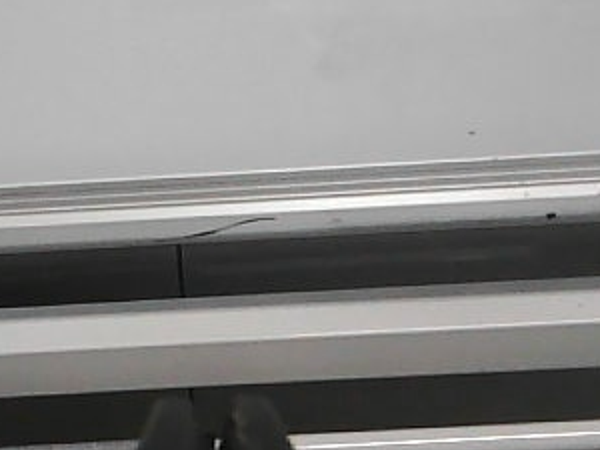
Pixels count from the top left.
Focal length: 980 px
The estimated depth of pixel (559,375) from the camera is 316 mm.
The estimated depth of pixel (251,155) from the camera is 254 mm.
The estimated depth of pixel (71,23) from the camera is 227 mm.
